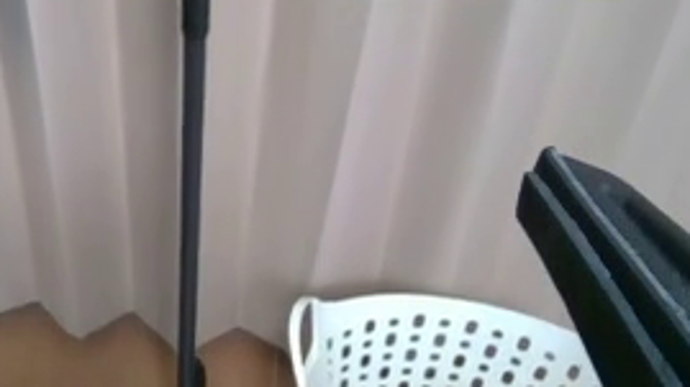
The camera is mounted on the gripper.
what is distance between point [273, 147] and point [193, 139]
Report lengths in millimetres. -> 396 millimetres
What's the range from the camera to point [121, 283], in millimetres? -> 1376 millimetres
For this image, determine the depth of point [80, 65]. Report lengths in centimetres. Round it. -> 110 centimetres
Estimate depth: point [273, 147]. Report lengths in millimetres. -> 1234 millimetres
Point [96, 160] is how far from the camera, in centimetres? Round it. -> 120 centimetres
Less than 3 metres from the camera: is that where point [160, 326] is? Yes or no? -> yes
